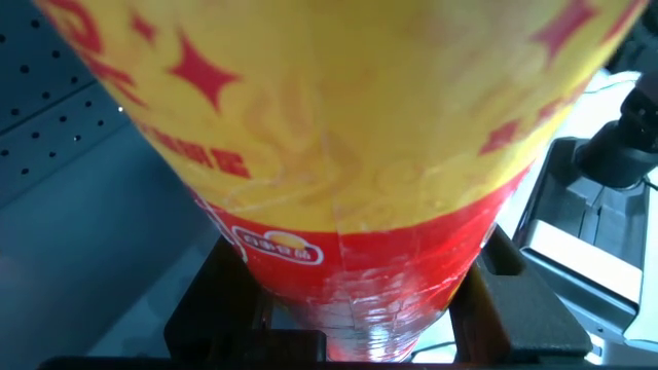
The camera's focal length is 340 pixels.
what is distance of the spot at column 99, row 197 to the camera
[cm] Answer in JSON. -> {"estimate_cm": 29.0}
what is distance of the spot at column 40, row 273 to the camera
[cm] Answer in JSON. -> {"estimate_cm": 25.0}
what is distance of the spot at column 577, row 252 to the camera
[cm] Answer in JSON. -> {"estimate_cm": 37.9}
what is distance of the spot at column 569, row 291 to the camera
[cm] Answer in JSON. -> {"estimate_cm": 37.2}
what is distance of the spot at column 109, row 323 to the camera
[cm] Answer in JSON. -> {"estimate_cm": 24.1}
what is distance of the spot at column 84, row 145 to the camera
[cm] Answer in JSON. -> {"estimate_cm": 31.3}
